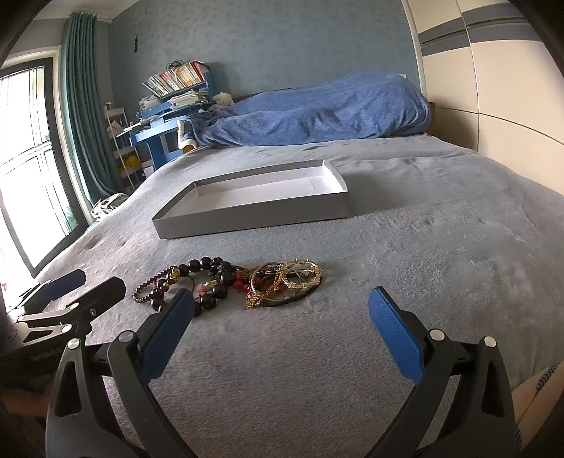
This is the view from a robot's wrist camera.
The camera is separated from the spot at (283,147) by 85.6 cm.
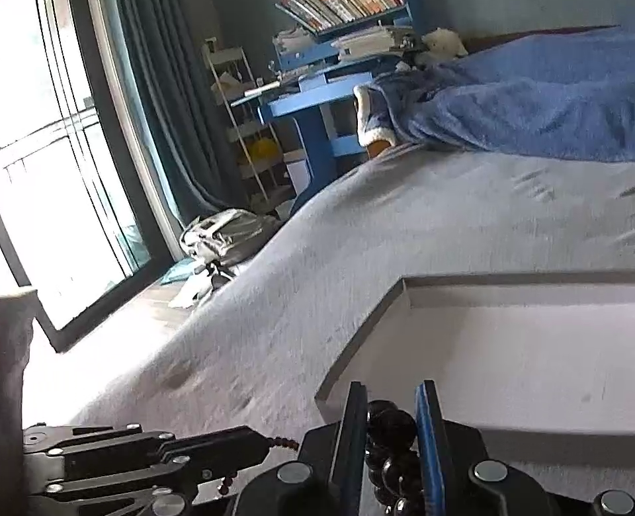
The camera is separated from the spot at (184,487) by 14.5 cm.
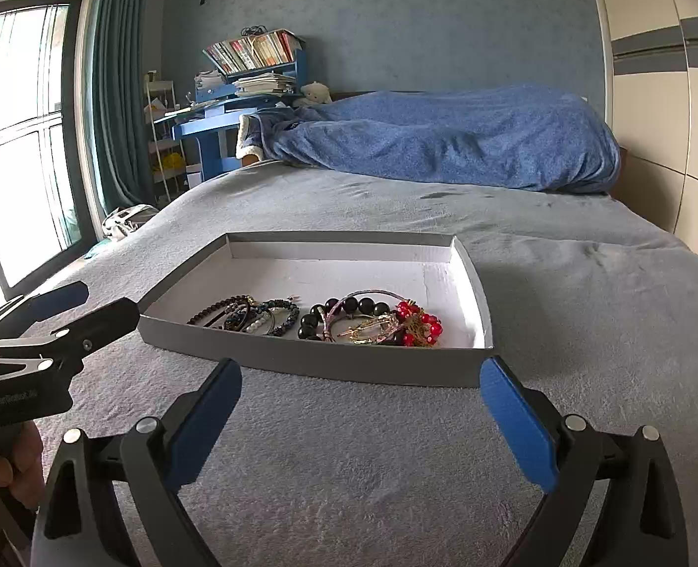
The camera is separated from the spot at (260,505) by 12.2 cm.
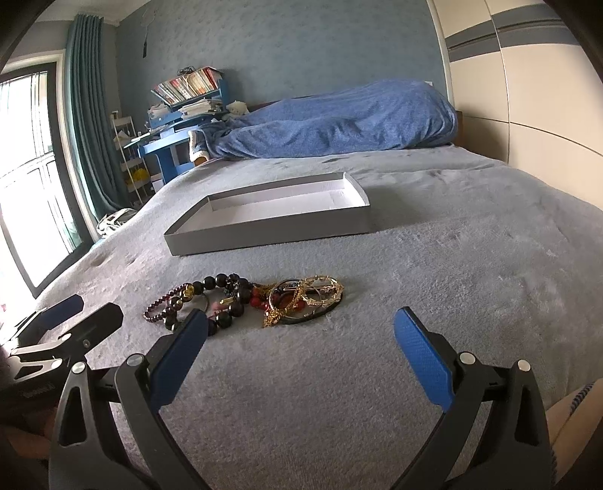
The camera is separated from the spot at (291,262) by 25.8 cm.
